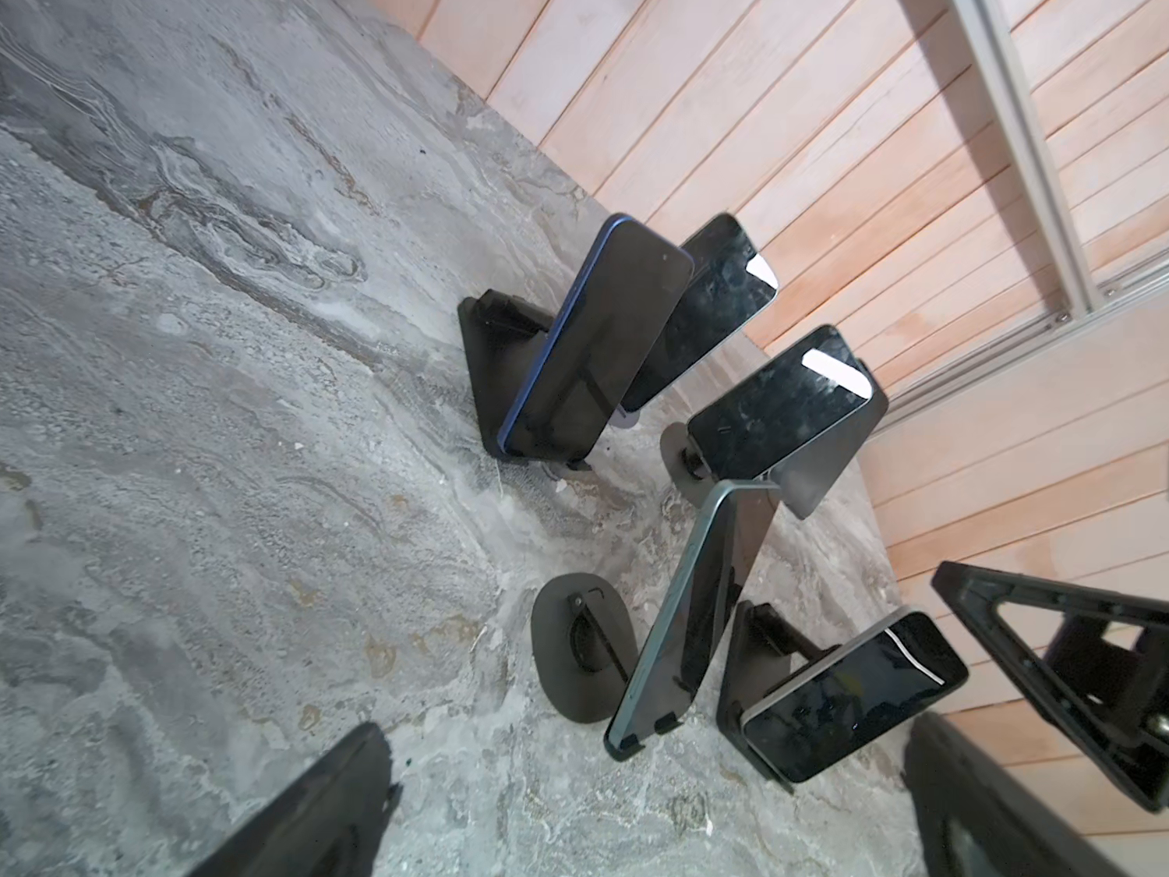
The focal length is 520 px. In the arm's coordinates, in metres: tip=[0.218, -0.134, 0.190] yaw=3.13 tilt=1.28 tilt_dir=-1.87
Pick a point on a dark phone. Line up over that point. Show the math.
Dark phone: pixel (627, 287)
Spot straight below the gripper: (299, 841)
Offset right in the picture ≈ 0.039 m
Offset up in the picture ≈ 0.230 m
Picture right, in the arm's axes = (cos(yaw), sin(yaw)) = (cos(3.13), sin(3.13)) = (-1.000, 0.012)
Picture up, in the arm's axes = (-sin(yaw), cos(yaw)) = (-0.012, -1.000)
Move = offset right × picture right + offset up × picture up = 0.039 × (-1.000, 0.012) + 0.230 × (-0.012, -1.000) = (-0.042, -0.230) m
New position = tip + move = (0.218, -0.134) + (-0.042, -0.230) = (0.176, -0.364) m
Distance to move = √((-0.042)² + (-0.230)²) = 0.234 m
Already lined up (within 0.02 m)? 0.234 ≥ 0.02, so no
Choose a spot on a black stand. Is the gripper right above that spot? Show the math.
Black stand: pixel (580, 618)
Spot straight below the gripper: (299, 841)
Offset right in the picture ≈ 0.116 m
Offset up in the picture ≈ 0.111 m
Picture right, in the arm's axes = (cos(yaw), sin(yaw)) = (cos(3.13), sin(3.13)) = (-1.000, 0.012)
Picture up, in the arm's axes = (-sin(yaw), cos(yaw)) = (-0.012, -1.000)
Move = offset right × picture right + offset up × picture up = 0.116 × (-1.000, 0.012) + 0.111 × (-0.012, -1.000) = (-0.117, -0.110) m
New position = tip + move = (0.218, -0.134) + (-0.117, -0.110) = (0.101, -0.244) m
Distance to move = √((-0.117)² + (-0.110)²) = 0.161 m
Lined up (within 0.02 m)? 0.161 ≥ 0.02, so no
